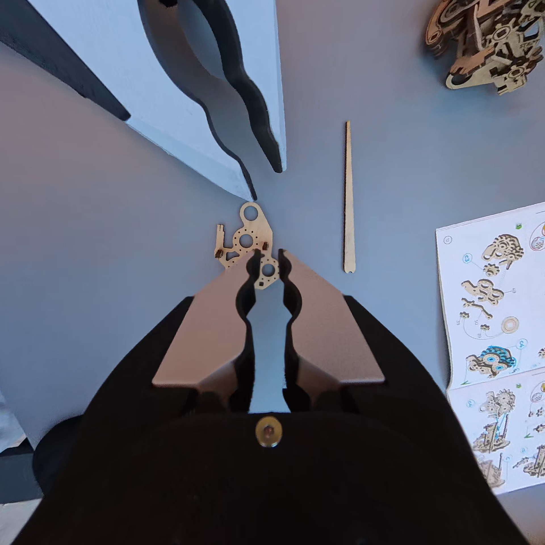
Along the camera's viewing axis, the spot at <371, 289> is 0.186 metres out.
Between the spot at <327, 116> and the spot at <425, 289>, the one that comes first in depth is the spot at <327, 116>.
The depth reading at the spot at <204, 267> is 0.173 metres.
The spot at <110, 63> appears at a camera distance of 0.068 metres.
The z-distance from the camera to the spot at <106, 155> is 0.151 metres.
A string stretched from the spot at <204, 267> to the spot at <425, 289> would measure 0.180 metres.
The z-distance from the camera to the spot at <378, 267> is 0.181 metres.
